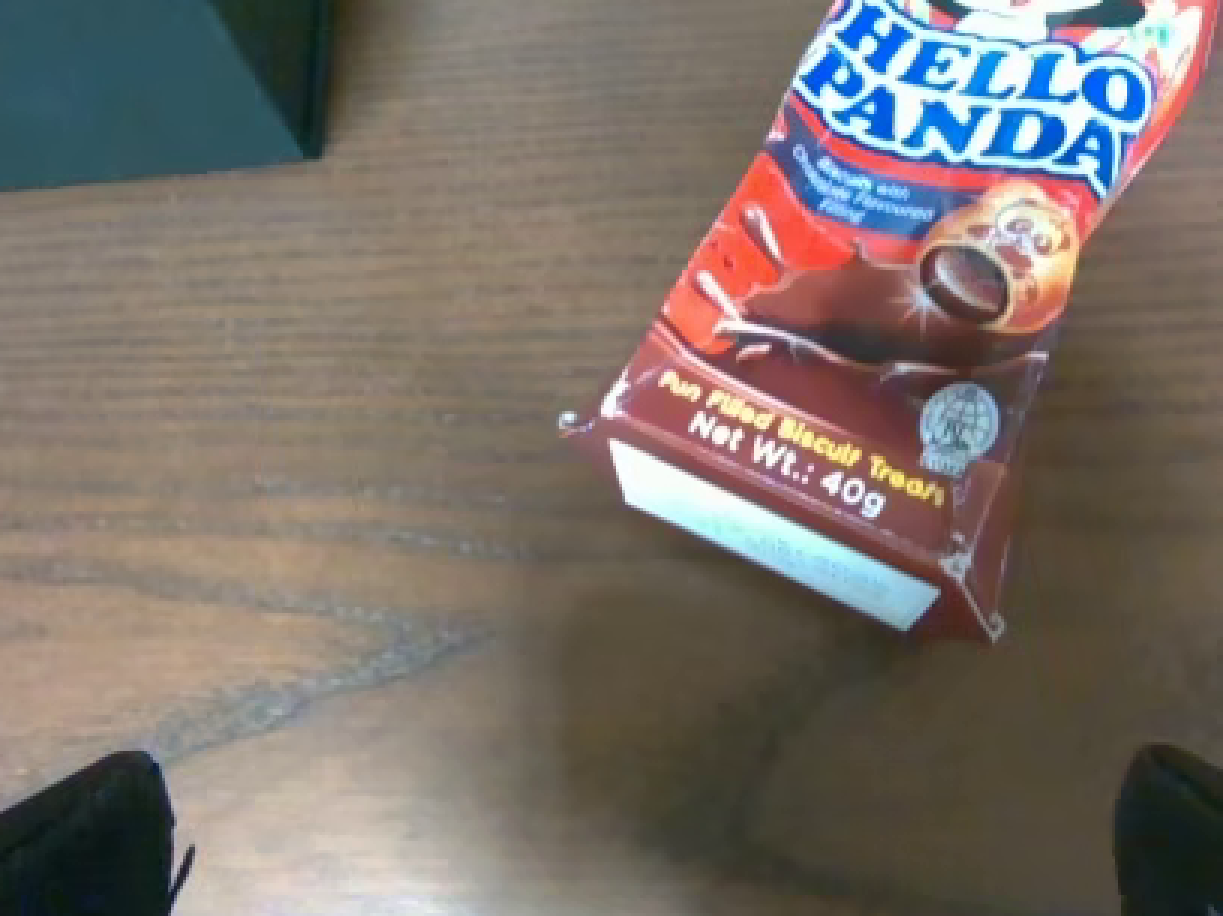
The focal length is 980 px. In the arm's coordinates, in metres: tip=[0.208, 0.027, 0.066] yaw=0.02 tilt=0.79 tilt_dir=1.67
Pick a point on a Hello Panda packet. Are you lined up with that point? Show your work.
Hello Panda packet: at (803, 424)
Where the gripper would land if it went straight down: (665, 831)
Error right in the image ~ 0.022 m
Error up in the image ~ 0.056 m
Image right, in the arm's axes = (cos(yaw), sin(yaw)) = (cos(0.02), sin(0.02)) = (1.000, 0.020)
Image up, in the arm's axes = (-sin(yaw), cos(yaw)) = (-0.020, 1.000)
Move = error right * image right + error up * image up = 0.022 * (1.000, 0.020) + 0.056 * (-0.020, 1.000) = (0.021, 0.056) m
Target = tip + move = (0.208, 0.027) + (0.021, 0.056) = (0.229, 0.083) m
Length of the move = sqrt(0.021**2 + 0.056**2) = 0.060 m
Lined up (within 0.02 m)? 0.060 >= 0.02, so no
